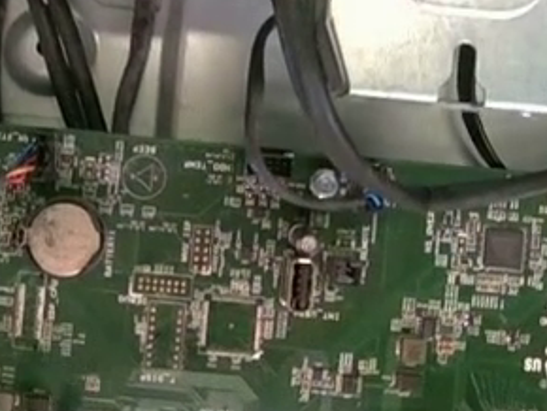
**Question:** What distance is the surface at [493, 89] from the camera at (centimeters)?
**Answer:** 13.4 cm

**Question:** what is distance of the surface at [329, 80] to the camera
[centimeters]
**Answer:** 14.2 cm

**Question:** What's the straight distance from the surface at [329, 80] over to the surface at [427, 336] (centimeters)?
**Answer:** 10.3 cm

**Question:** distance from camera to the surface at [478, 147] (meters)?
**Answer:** 0.223 m

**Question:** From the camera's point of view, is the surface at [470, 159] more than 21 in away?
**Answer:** No

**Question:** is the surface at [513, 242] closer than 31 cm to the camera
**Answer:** Yes

